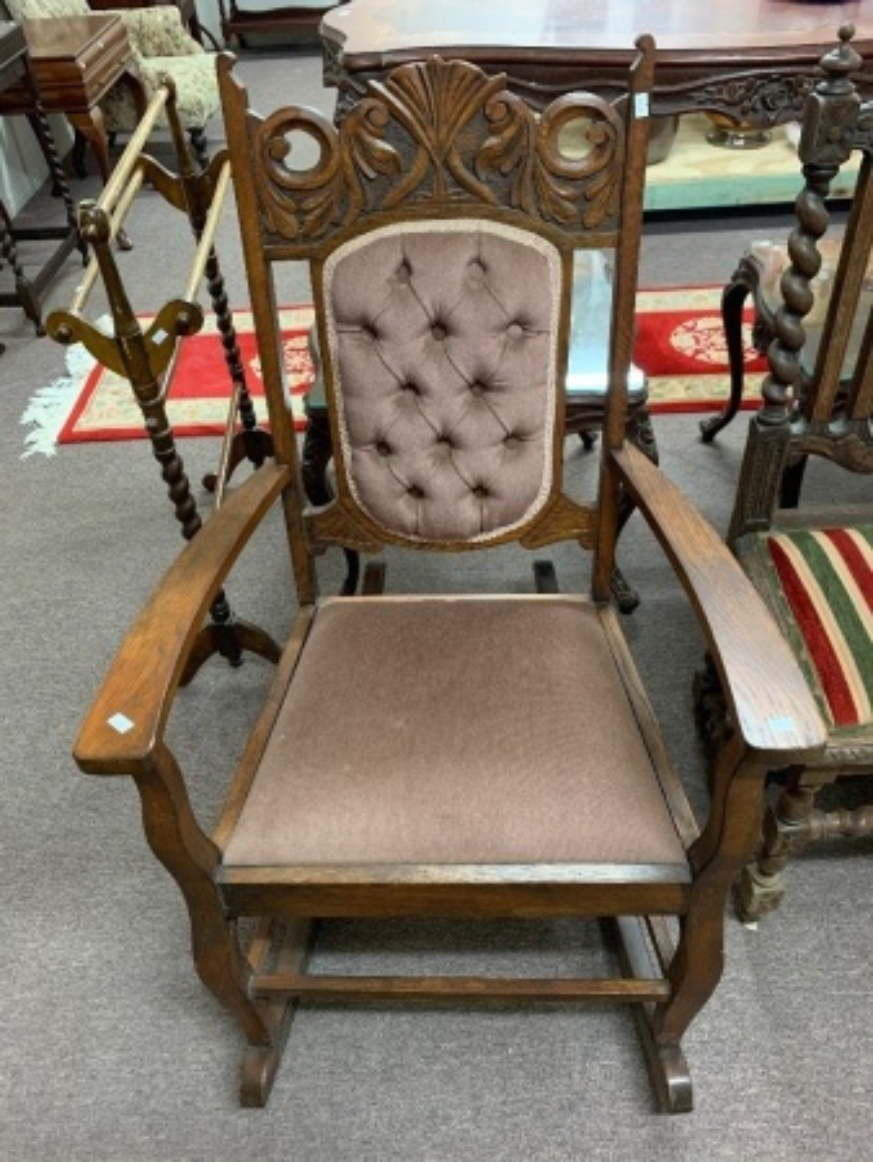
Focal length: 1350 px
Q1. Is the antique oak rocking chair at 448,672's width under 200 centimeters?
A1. yes

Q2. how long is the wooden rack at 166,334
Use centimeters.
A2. close to 81.3 centimeters

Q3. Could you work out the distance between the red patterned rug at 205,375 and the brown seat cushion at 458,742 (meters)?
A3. Roughly 1.842 meters in a straight line.

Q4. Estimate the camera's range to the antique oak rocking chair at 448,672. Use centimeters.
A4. The depth is 167.2 centimeters.

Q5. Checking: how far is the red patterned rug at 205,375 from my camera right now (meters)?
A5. Approximately 3.192 meters.

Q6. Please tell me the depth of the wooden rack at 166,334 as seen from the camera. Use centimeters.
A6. It's roughly 192.1 centimeters from the lens.

